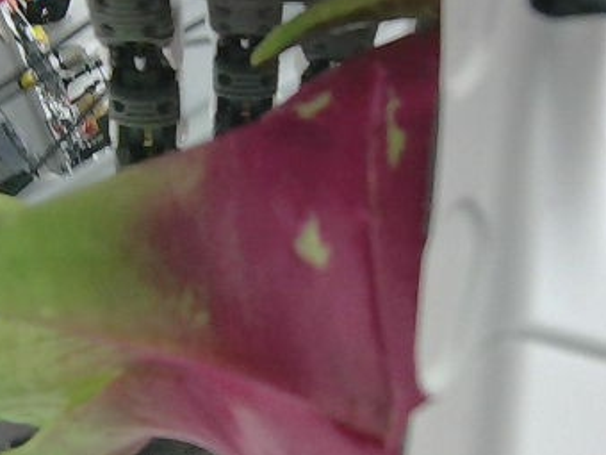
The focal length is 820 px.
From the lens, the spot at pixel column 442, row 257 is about 3.0 inches away.
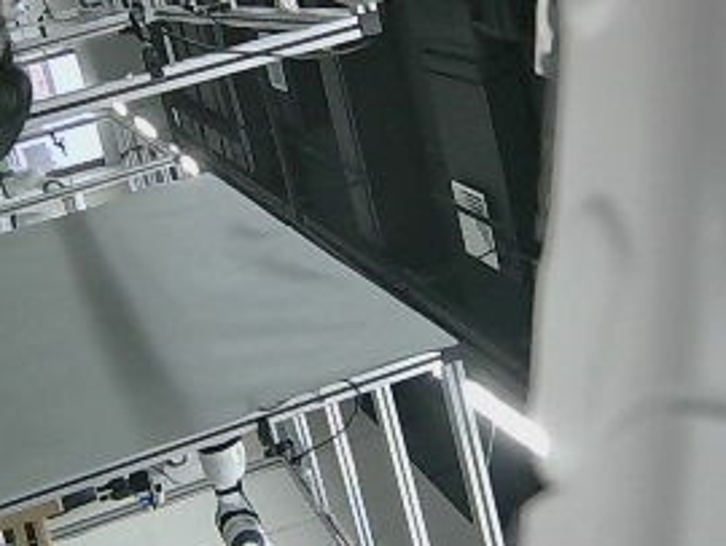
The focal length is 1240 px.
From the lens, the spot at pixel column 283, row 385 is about 96.1 inches away.
